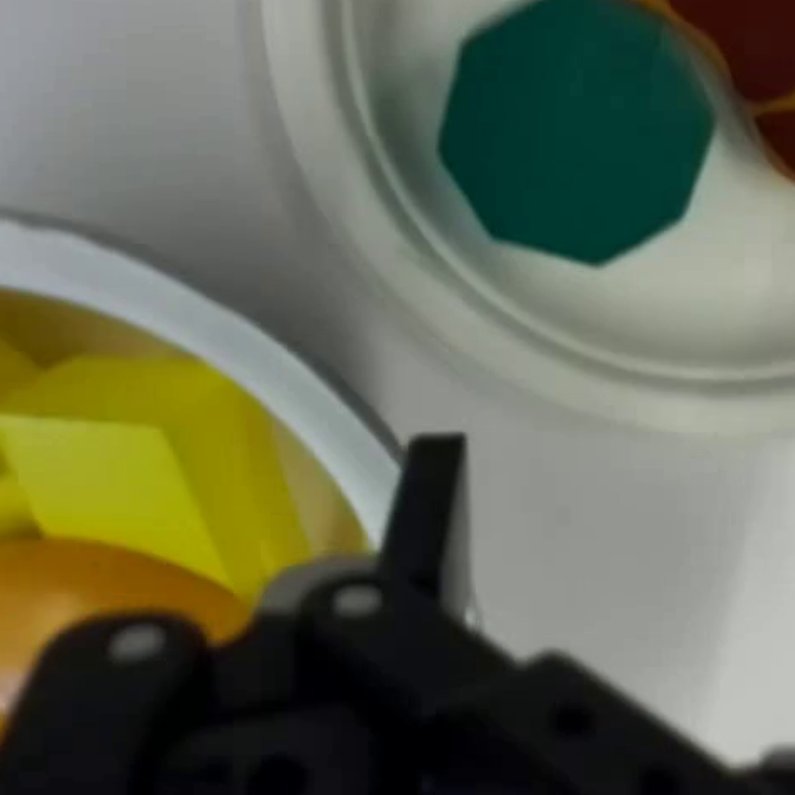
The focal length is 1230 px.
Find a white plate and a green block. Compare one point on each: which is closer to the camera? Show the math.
White plate: pixel (753, 326), depth ~ 23.2 cm
Green block: pixel (575, 133), depth ~ 20.5 cm
Compare the depths: 20.5 < 23.2
Closer to the camera: green block
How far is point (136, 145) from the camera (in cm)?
22.1
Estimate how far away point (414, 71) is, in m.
0.214
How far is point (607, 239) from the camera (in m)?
0.212
